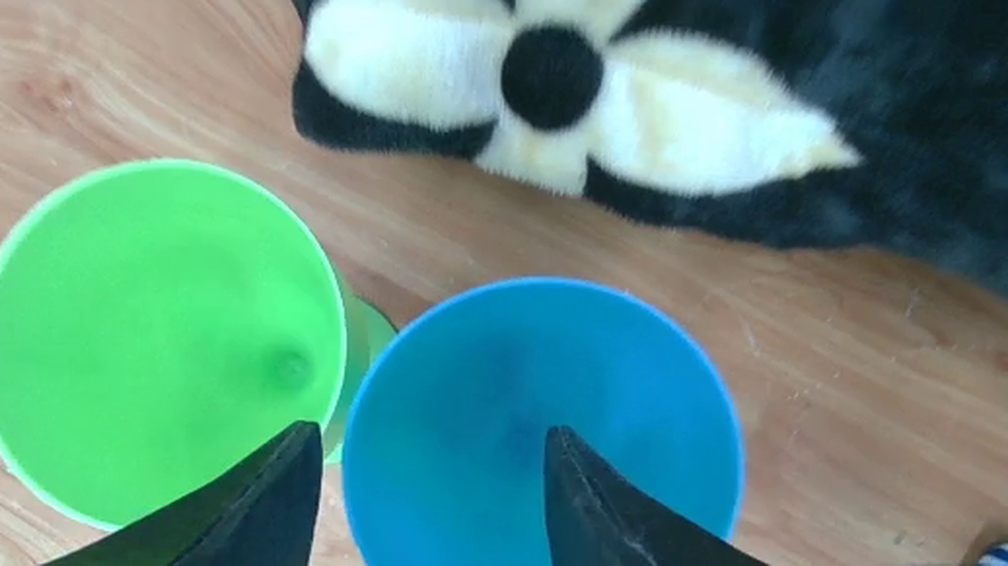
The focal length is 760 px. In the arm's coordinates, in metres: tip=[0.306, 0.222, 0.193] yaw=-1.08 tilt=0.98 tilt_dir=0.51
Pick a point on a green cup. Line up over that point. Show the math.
Green cup: pixel (164, 319)
Where the gripper would land: (442, 441)
Offset right in the picture ≈ -0.083 m
Offset up in the picture ≈ 0.035 m
Picture right, in the arm's axes = (cos(yaw), sin(yaw)) = (cos(-1.08), sin(-1.08)) = (0.471, -0.882)
Picture up, in the arm's axes = (-sin(yaw), cos(yaw)) = (0.882, 0.471)
Move = offset right × picture right + offset up × picture up = -0.083 × (0.471, -0.882) + 0.035 × (0.882, 0.471) = (-0.008, 0.090) m
Goal = tip + move = (0.306, 0.222) + (-0.008, 0.090) = (0.298, 0.312) m
Length of the move = √((-0.008)² + 0.090²) = 0.090 m
Lined up already (within 0.02 m)? 0.090 ≥ 0.02, so no
